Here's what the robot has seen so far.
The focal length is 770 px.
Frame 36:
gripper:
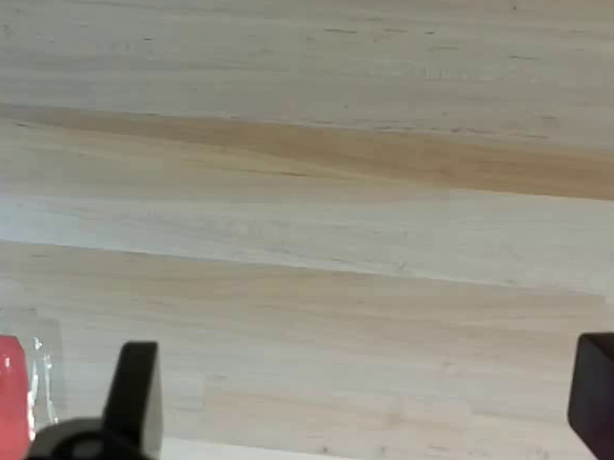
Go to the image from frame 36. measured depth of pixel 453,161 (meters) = 0.499
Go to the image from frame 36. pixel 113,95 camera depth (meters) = 0.490
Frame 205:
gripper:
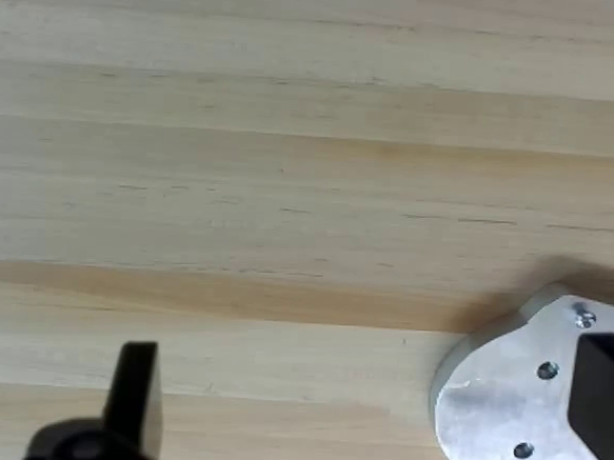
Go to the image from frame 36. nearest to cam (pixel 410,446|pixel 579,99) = pixel 579,99
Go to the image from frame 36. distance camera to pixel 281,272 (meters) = 0.539
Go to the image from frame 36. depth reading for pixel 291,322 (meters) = 0.556
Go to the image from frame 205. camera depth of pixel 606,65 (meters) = 0.492
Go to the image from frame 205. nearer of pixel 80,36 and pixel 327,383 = pixel 80,36
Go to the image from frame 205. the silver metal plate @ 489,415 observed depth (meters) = 0.562
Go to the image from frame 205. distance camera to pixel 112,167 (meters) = 0.493
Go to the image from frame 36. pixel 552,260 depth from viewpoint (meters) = 0.525
